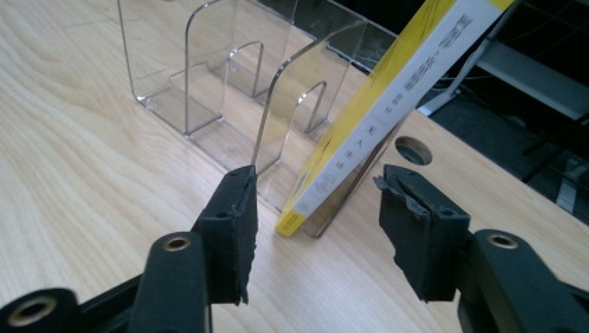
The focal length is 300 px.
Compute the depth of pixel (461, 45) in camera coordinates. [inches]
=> 4.4 in
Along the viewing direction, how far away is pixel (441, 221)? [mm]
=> 69 mm
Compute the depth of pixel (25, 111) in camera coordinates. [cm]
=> 27.5 cm
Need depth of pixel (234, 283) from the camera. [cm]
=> 7.3 cm
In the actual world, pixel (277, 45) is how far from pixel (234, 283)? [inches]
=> 11.8 in
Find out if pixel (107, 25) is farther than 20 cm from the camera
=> yes
